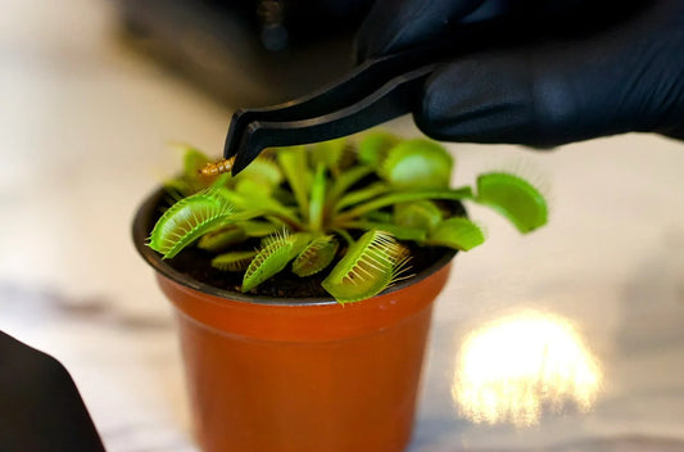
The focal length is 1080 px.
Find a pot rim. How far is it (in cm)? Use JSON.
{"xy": [204, 288], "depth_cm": 26.8}
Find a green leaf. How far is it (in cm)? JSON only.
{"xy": [406, 199], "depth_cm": 29.6}
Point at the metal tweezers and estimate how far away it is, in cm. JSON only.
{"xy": [342, 103], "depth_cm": 27.1}
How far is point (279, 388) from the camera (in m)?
0.281
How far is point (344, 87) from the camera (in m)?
0.271
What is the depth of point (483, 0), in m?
0.285
